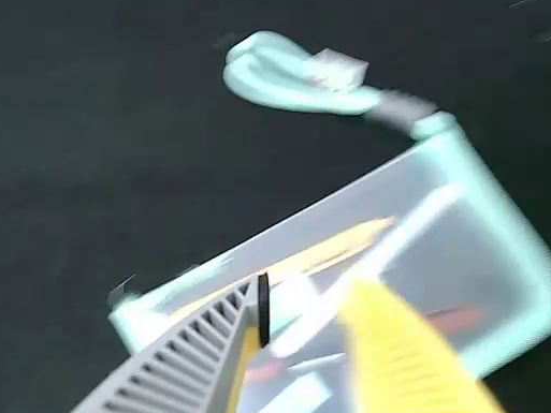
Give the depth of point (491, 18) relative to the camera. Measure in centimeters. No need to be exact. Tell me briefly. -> Relative to the camera, point (491, 18) sits at a depth of 31 cm.
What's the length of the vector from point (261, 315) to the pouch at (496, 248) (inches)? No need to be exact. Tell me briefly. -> The estimated distance from the pouch at (496, 248) to point (261, 315) is 8 in.
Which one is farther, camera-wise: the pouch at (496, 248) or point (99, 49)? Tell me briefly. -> For the pouch at (496, 248) versus point (99, 49), the deeper object is point (99, 49).
